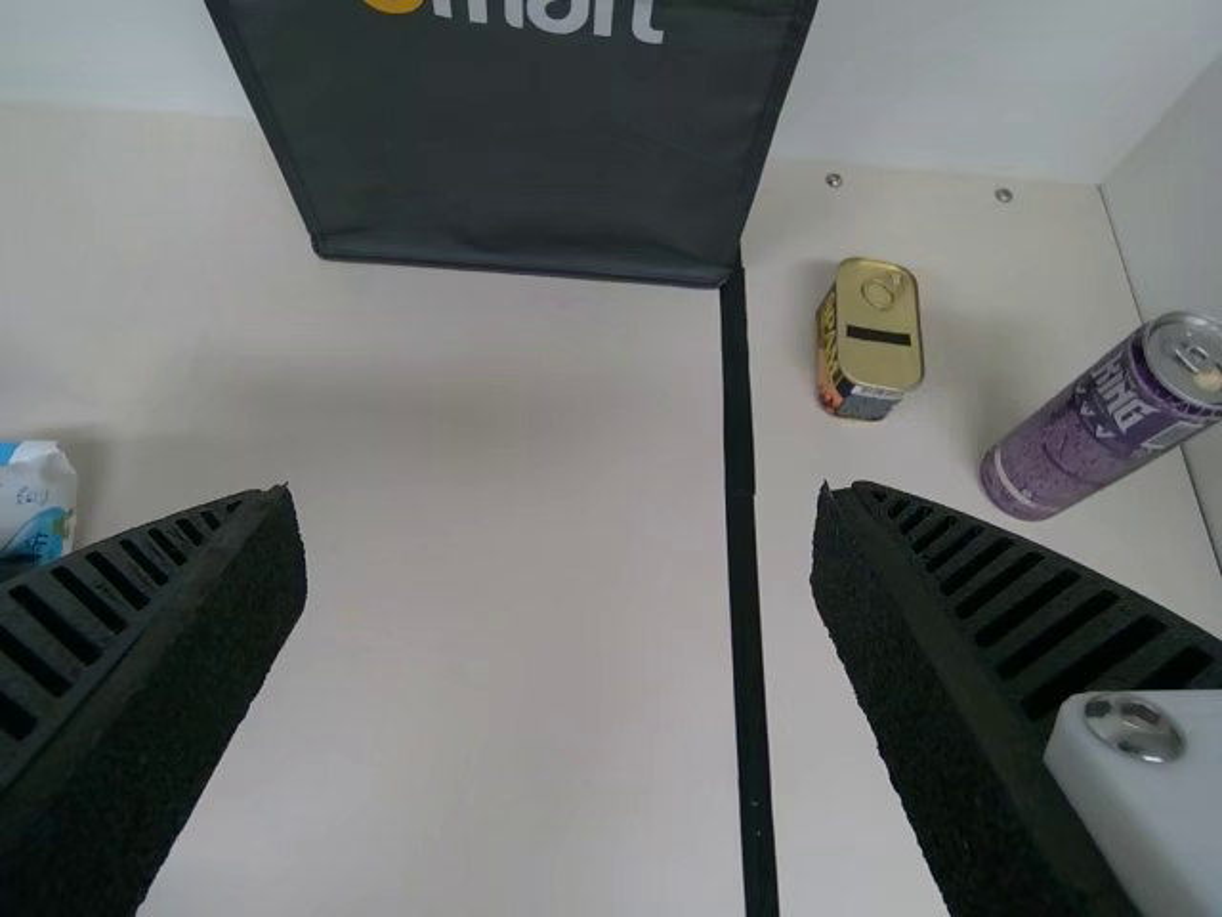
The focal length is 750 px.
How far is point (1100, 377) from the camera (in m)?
0.386
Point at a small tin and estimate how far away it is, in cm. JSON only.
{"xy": [867, 354], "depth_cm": 47.4}
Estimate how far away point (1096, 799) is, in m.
0.058
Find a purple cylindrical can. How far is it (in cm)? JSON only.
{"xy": [1152, 392], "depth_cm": 35.8}
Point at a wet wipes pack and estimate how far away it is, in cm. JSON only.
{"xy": [35, 469], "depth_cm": 39.9}
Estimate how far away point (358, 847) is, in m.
0.376
